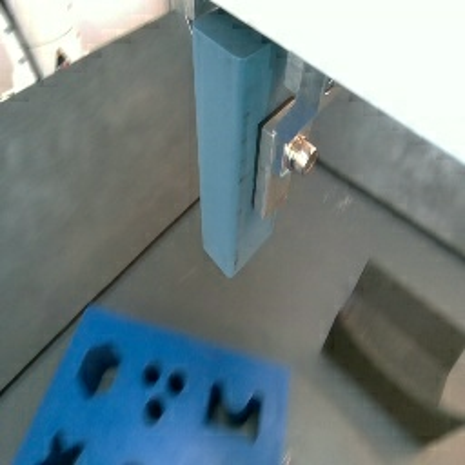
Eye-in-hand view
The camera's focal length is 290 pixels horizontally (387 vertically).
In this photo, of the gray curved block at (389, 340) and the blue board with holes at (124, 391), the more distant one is the gray curved block.
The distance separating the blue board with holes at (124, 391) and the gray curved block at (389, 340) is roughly 30 cm.
